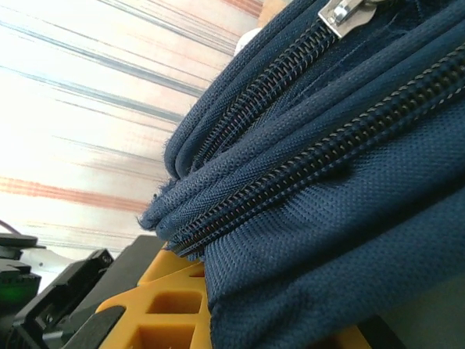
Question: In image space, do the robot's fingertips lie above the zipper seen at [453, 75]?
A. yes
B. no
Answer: B.

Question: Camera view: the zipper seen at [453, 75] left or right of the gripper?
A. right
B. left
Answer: A.

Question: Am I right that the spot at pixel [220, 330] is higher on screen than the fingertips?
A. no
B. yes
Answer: A.

